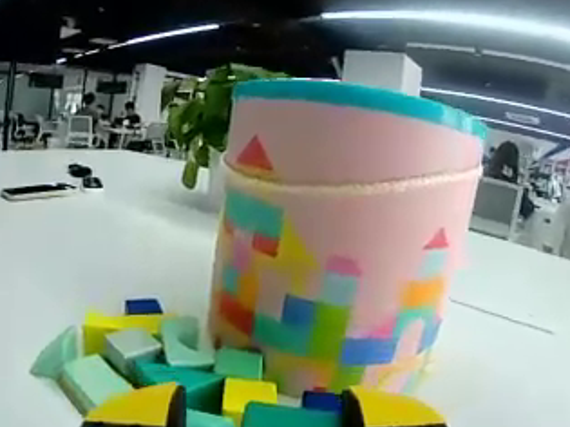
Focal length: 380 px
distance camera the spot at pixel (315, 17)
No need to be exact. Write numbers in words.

four hundred thirty-eight centimetres

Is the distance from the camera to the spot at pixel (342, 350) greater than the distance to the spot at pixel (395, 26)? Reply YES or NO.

NO

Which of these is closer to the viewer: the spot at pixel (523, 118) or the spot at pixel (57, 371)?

the spot at pixel (57, 371)

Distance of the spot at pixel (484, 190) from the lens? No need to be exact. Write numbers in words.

two hundred forty-two centimetres

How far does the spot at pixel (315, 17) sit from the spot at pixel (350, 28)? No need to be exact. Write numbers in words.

fifty-nine centimetres

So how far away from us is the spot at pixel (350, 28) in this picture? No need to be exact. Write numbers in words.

four hundred sixty-nine centimetres

